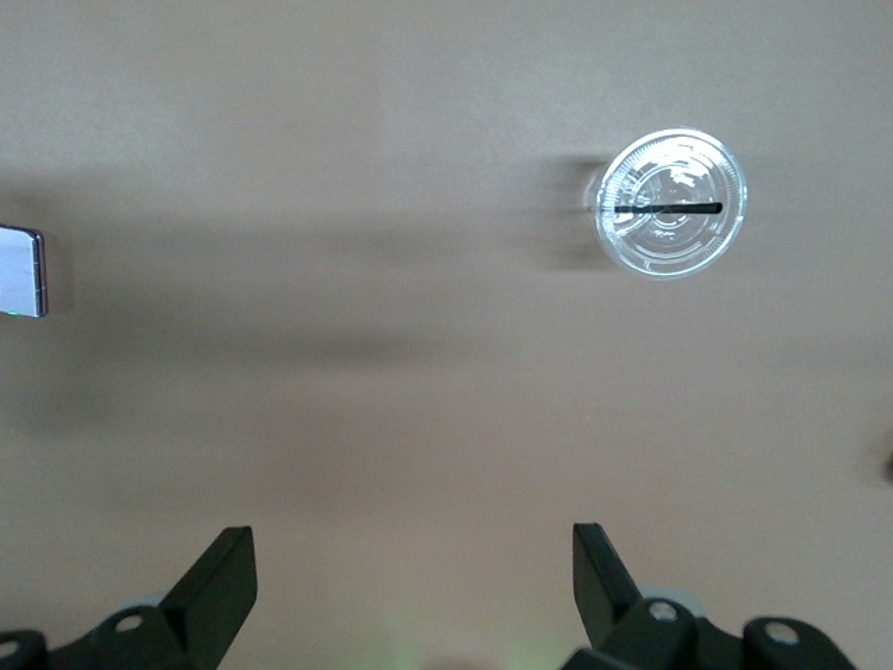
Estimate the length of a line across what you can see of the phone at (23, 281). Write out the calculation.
Physical size ≈ 8.8 cm
Endpoints: (23, 228), (23, 316)
Size in pixels = 316 − 228 = 88 px
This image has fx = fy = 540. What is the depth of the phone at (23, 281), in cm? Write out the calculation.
Distance from the camera = focal length × physical size ÷ size in pixels = 540 × 8.8 ÷ 88 = 54.0 cm
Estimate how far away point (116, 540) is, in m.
0.624
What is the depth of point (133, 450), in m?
0.588
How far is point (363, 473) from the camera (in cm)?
58.1
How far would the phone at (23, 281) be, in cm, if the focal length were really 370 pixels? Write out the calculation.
Distance from the camera = focal length × physical size ÷ size in pixels = 370 × 8.8 ÷ 88 = 37.0 cm
